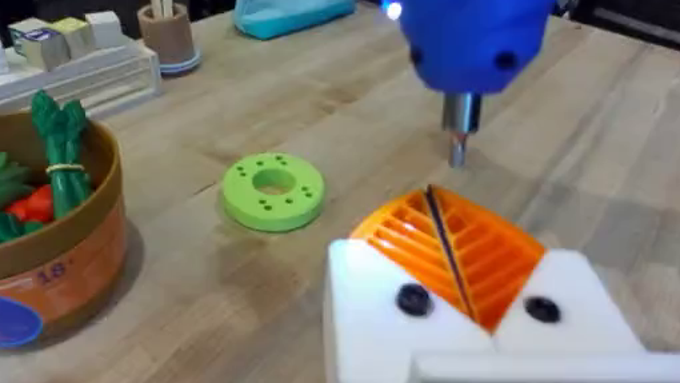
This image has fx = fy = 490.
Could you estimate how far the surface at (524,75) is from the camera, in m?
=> 0.675 meters
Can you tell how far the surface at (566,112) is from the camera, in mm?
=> 604 millimeters
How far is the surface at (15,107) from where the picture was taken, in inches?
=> 17.3 inches
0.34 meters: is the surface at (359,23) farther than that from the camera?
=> yes
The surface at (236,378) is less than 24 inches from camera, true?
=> yes
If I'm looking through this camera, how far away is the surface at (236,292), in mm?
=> 346 millimeters
